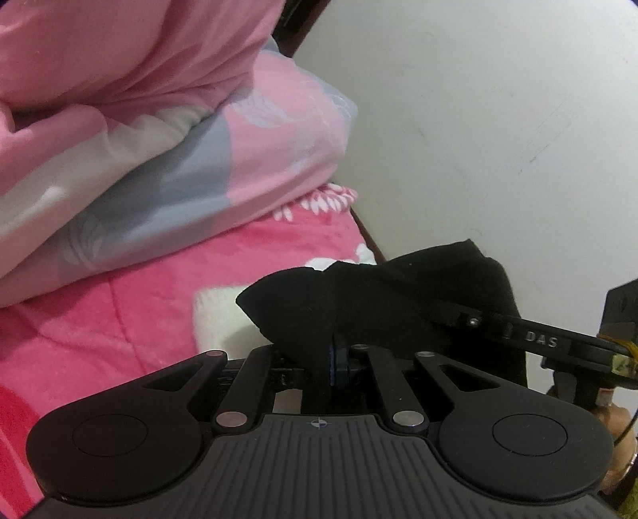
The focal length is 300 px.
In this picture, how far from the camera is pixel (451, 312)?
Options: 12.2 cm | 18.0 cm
18.0 cm
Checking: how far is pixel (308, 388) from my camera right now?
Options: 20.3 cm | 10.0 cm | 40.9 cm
10.0 cm
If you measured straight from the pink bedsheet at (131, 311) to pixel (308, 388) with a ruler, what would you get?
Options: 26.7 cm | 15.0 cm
15.0 cm
